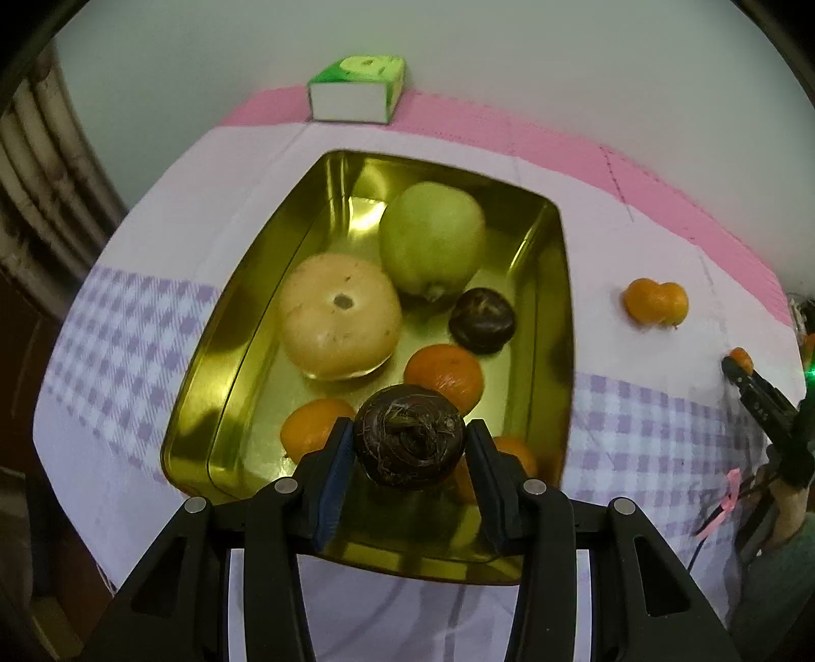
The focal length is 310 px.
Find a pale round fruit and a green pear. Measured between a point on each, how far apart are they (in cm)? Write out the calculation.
Pale round fruit: at (339, 316), depth ≈ 13.9 cm
Green pear: at (433, 237), depth ≈ 15.6 cm
Difference in the image plane ≈ 6.2 cm
Depth difference = 15.6 − 13.9 = 1.7 cm
Distance = √(difference in the image plane² + depth difference²) = √(6.2² + 1.7²) = 6.4 cm
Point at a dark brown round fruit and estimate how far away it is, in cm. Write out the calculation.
Pixel: (409, 441)
Opposite edges: (355, 436), (465, 436)
Span in pixels = 465 − 355 = 110 px
True span ≈ 3.9 cm
Distance = focal length × true span ÷ span in pixels = 310 × 3.9 ÷ 110 = 11.0 cm
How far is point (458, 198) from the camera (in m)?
0.16
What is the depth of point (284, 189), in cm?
23.7
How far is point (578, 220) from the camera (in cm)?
25.8
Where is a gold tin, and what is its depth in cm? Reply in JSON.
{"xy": [224, 387], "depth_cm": 15.4}
